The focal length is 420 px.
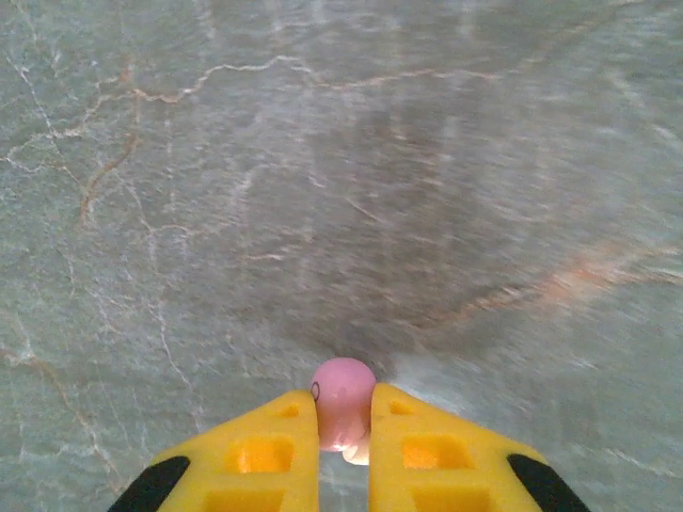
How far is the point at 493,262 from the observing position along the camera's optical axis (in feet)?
0.318

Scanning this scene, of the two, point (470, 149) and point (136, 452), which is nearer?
point (470, 149)

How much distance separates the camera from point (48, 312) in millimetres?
121

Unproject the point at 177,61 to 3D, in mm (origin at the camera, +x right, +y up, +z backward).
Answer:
(-39, 45, -97)

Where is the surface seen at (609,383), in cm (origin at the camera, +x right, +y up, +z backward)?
(6.4, -3.2, -10.0)

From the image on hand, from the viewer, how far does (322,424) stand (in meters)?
0.088

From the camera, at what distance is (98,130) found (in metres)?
0.104

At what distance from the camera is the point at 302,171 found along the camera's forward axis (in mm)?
99

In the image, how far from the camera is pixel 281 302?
0.108 metres

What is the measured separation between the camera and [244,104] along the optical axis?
0.097m

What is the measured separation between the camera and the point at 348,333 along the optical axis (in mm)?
108

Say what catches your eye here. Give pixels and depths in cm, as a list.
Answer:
- pink earbud (345,404): 8.7 cm

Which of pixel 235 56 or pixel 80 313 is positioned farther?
pixel 80 313

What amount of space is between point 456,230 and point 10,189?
0.119 m

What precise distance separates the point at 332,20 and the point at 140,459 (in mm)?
137

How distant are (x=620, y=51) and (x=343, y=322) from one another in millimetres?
84

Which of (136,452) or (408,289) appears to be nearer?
(408,289)

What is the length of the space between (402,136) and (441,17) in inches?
0.98
